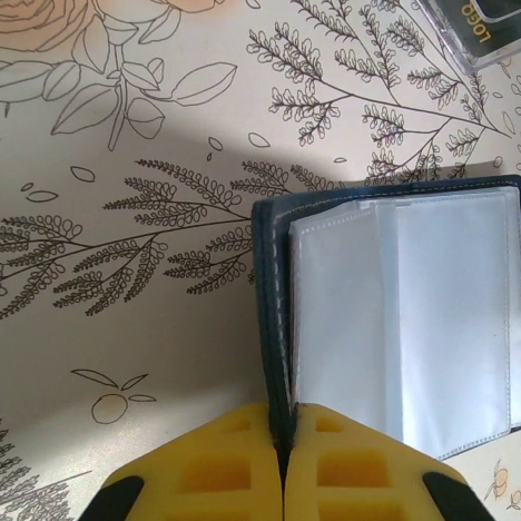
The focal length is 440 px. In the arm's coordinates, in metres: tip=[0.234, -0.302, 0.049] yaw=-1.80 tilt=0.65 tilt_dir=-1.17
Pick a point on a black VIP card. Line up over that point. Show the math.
Black VIP card: at (482, 38)
Where the gripper would land: (217, 380)
Gap right in the image: about 0.099 m
Gap up in the image: about 0.109 m
Image right, in the arm's axes = (cos(yaw), sin(yaw)) = (cos(-1.80), sin(-1.80)) = (-0.227, -0.974)
Image up, in the arm's axes = (-sin(yaw), cos(yaw)) = (0.974, -0.227)
Move = gap right * image right + gap up * image up = 0.099 * (-0.227, -0.974) + 0.109 * (0.974, -0.227) = (0.084, -0.121) m
Goal = tip + move = (0.234, -0.302) + (0.084, -0.121) = (0.318, -0.423) m
Distance to move = sqrt(0.084^2 + (-0.121)^2) = 0.147 m
Lined up already (within 0.02 m)? 0.147 >= 0.02, so no
